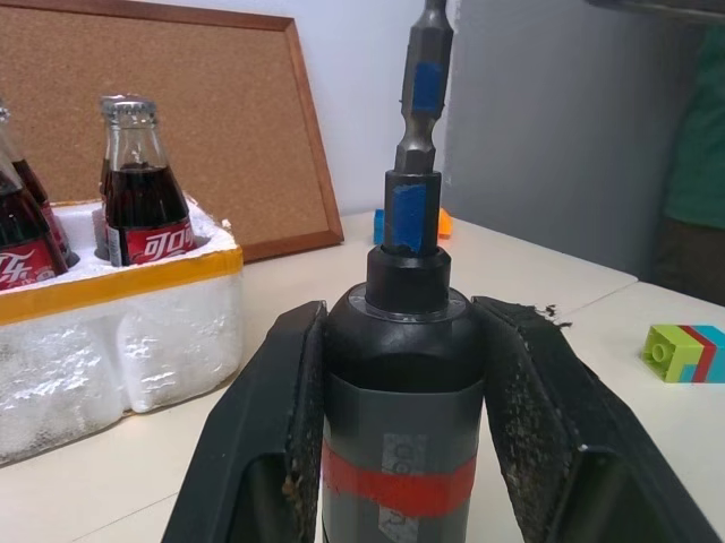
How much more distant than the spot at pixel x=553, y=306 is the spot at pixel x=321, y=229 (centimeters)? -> 14.0
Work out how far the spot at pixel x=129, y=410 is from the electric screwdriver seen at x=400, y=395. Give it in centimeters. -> 25.6
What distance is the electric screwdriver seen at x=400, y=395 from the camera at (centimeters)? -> 8.2
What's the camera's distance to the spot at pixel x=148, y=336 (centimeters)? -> 25.8
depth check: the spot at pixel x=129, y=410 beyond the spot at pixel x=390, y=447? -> yes
